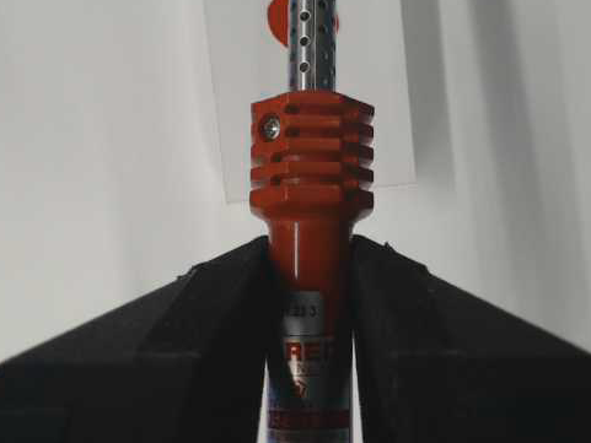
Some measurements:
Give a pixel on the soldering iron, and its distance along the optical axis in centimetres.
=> x=311, y=172, 15cm
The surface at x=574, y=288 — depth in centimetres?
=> 25cm
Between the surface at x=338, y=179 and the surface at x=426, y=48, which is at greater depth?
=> the surface at x=426, y=48
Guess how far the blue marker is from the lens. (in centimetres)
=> I can't see the blue marker here.
